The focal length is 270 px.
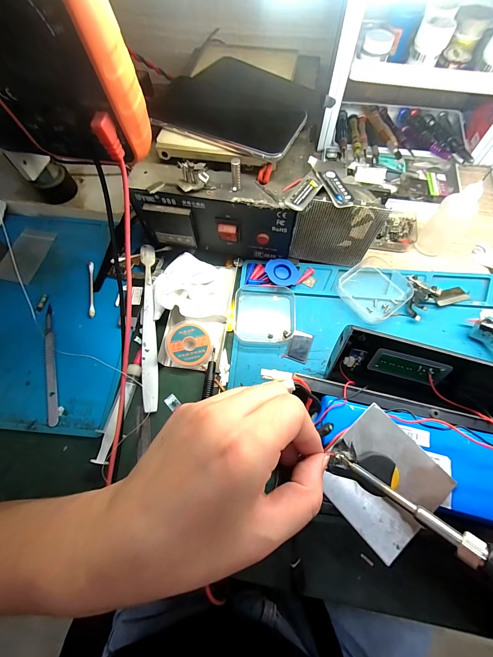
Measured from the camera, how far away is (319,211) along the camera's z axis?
24.8cm

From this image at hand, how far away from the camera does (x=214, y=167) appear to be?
260 millimetres

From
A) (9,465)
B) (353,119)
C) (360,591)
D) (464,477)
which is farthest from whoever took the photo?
(353,119)

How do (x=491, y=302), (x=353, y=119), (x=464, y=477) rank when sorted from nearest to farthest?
(x=464, y=477) < (x=491, y=302) < (x=353, y=119)

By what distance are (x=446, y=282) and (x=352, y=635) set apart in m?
0.512

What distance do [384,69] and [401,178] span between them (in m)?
0.119

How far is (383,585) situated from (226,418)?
0.639 ft

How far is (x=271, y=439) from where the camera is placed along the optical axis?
13.1cm

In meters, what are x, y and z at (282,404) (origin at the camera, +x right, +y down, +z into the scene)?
(0.019, 0.041, 0.148)

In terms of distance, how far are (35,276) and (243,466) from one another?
0.323m

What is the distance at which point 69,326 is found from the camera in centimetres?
28.6

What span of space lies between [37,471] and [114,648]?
0.354 metres

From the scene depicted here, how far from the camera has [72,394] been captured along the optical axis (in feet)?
0.859

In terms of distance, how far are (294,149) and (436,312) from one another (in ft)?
0.727

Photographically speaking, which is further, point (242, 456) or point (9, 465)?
point (9, 465)

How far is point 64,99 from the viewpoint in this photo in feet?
0.521

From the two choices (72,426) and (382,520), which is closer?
(382,520)

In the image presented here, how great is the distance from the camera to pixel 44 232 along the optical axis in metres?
0.325

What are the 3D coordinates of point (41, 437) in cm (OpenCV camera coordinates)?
(-18.6, 9.9, 24.8)

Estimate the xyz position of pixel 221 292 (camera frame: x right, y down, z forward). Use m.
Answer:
(-0.028, -0.040, 0.305)

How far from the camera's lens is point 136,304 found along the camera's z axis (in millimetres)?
290

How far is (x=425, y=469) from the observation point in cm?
17.5

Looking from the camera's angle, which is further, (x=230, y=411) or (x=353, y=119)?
(x=353, y=119)
